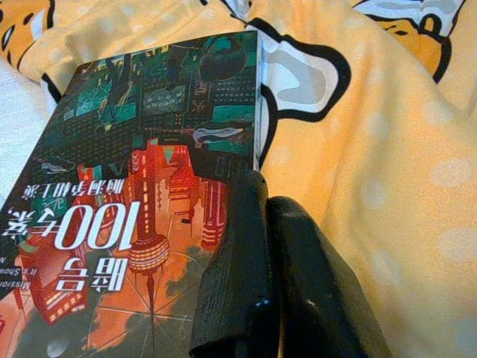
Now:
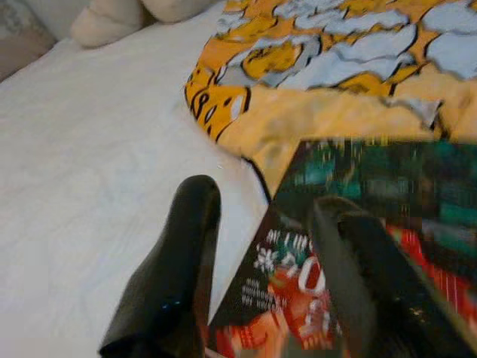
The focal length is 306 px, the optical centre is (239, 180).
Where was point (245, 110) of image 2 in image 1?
[49, 25]
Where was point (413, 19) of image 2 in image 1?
out of view
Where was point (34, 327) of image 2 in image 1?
out of view
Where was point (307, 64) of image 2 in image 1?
out of view
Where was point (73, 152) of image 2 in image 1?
out of view
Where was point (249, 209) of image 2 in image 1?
hidden
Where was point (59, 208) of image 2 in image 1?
out of view
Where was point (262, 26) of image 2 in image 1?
out of view
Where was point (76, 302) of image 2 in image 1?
out of view
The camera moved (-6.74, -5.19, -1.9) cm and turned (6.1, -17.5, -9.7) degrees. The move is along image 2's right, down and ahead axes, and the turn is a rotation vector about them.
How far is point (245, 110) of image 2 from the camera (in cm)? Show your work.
In image 1: (49, 25)
Lens distortion: small
Corrected for the turn = (49, 25) rotated by (-6.1, 17.5, 9.7) degrees = (187, 61)
Shift in x = 187 - 245 = -58 px
Pixels from centre = 187 - 239 = -52 px
Depth = (focal length * move right - pixels from centre * move ahead) / shift = (306 * (-6.74) - (-52) * (-1.9)) / (-58) = (-2062.44 - 98.8) / (-58) = -2161.24 / (-58) = 37.3 cm
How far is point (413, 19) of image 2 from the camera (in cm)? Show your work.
In image 1: out of view, so can't triangulate
Depth by eye ~ 50.6 cm
